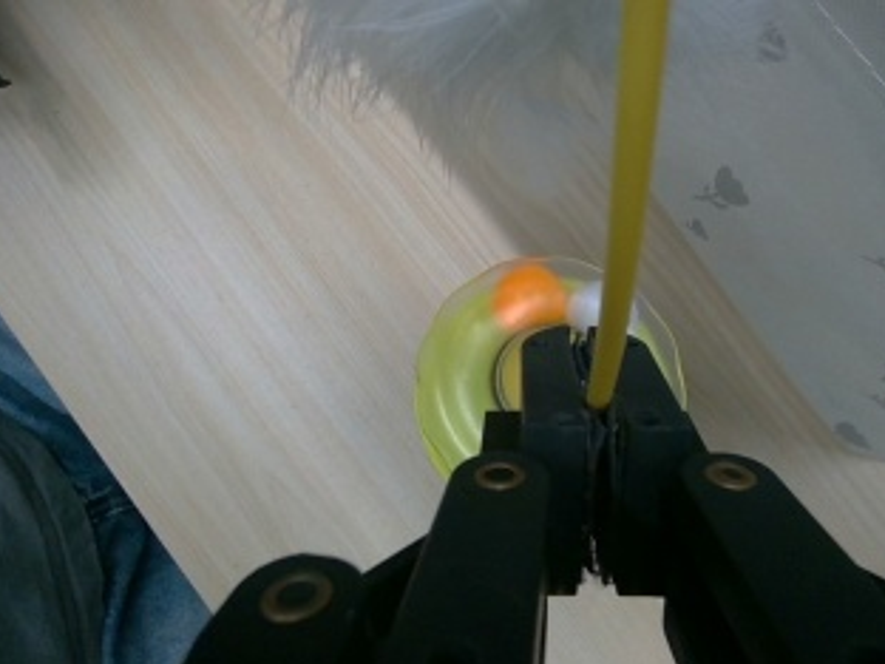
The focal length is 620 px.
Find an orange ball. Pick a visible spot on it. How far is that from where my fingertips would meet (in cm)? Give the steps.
Where the fingertips would meet: at (572, 376), depth: about 11.2 cm
Orange ball: at (531, 290), depth: about 16.7 cm
Forward = object depth - fingertip depth = 16.7 - 11.2 = 5.5 cm
Right of the fingertips: about -0.7 cm
Down from the fingertips: about -2.0 cm
Distance = sqrt(forward^2 + right^2 + down^2) = sqrt(5.5^2 + (-0.7)^2 + (-2.0)^2) = 5.9 cm
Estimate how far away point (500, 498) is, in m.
0.070
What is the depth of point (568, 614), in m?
0.319
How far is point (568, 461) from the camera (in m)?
0.084
